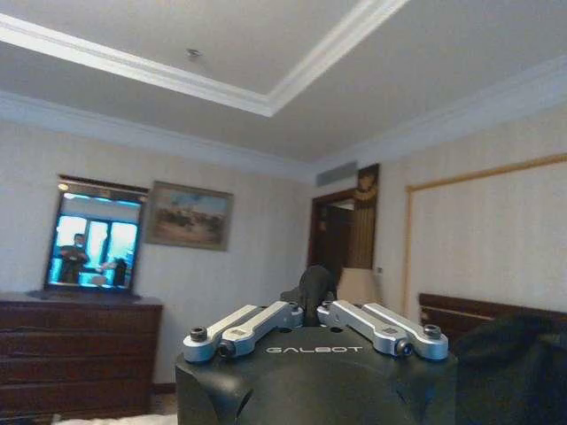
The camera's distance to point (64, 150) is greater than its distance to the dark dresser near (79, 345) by 0.48 m.
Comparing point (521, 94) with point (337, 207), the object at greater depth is point (337, 207).
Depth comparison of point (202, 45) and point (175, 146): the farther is point (175, 146).
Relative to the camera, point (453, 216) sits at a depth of 2.33 m.
